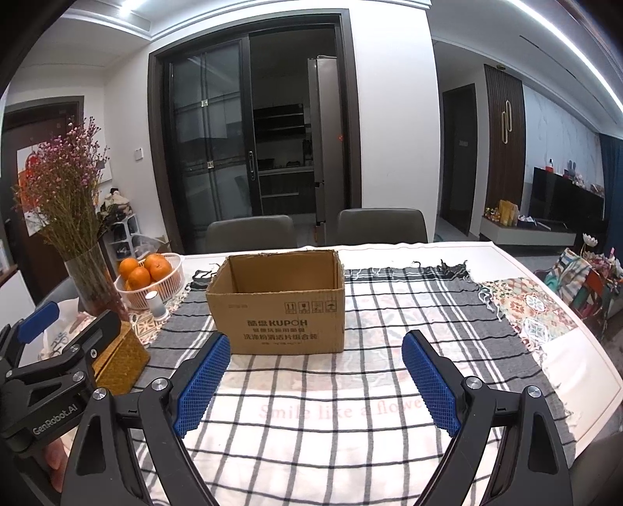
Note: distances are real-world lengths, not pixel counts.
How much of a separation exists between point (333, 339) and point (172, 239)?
1.882 metres

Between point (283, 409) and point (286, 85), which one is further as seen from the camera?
point (286, 85)

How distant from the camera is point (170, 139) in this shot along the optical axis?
1459 mm

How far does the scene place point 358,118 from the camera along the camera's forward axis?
1335mm

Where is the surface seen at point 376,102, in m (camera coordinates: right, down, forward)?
(0.404, -1.091, 1.275)

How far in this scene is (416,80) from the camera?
1163 mm

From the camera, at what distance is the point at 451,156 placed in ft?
9.479

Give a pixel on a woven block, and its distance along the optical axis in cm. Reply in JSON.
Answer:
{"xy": [121, 356], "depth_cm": 32.7}

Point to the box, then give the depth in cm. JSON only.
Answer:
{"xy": [278, 311], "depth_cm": 38.4}

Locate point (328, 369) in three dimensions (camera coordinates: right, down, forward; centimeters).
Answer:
(2.3, 18.4, 40.5)

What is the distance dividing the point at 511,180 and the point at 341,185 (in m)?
2.288

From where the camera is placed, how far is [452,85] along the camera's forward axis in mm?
2259

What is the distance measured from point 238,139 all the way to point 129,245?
49.10 inches

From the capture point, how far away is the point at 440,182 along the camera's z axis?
332.7cm

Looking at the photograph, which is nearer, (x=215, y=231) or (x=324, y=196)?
(x=215, y=231)

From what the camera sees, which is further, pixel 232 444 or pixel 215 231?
pixel 215 231

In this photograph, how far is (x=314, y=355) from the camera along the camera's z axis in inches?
17.25

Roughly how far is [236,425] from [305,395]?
126 mm

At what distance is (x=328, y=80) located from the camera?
4.564 ft
